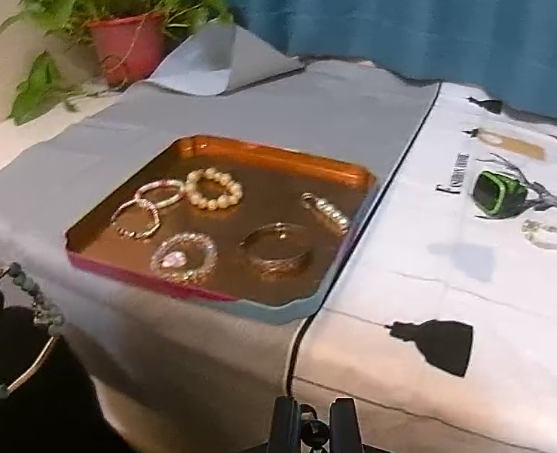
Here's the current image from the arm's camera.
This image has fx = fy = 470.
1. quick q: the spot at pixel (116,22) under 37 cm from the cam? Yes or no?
no
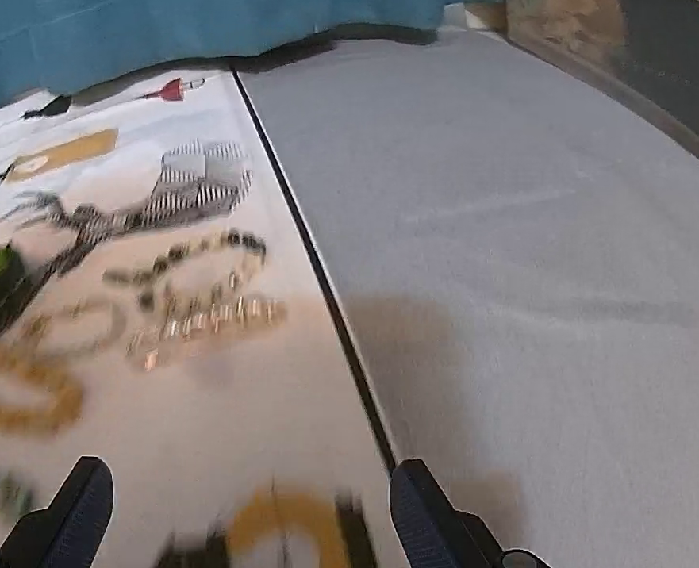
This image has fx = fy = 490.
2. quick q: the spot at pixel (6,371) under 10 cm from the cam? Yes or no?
no
